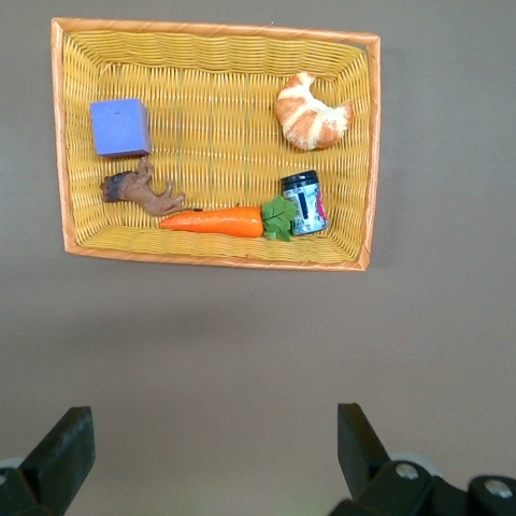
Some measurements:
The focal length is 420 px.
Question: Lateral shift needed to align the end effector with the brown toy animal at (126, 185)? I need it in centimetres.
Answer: It's 14.1 centimetres to the left.

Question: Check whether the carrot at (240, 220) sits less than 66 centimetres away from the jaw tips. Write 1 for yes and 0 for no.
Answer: 1

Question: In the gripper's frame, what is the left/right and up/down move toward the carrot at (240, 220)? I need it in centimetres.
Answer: The alignment correction needed for the carrot at (240, 220) in gripper coordinates is 0.9 centimetres to the right and 6.5 centimetres up.

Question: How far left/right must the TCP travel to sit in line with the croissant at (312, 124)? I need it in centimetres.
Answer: 9.9 centimetres to the right, roughly.

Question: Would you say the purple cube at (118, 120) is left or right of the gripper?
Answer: Left, judging by the image.

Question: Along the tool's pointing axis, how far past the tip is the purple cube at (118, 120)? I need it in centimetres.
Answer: The purple cube at (118, 120) is 37.0 centimetres ahead.

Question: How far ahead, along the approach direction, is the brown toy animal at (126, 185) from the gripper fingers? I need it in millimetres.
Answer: It's 404 millimetres.

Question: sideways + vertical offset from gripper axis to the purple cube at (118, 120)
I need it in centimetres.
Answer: It's 13.9 centimetres to the left and 18.9 centimetres up in the gripper's frame.

